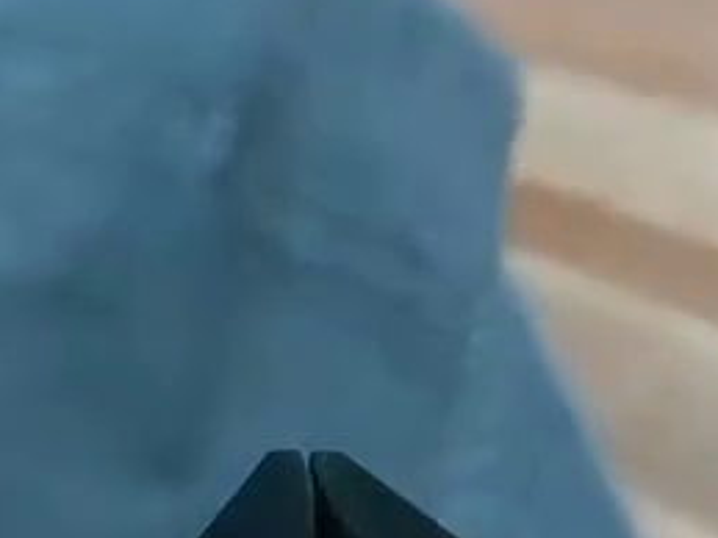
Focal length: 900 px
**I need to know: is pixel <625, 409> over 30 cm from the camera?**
No

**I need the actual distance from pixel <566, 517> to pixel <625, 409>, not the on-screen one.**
3.0 cm

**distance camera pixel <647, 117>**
23.2 cm

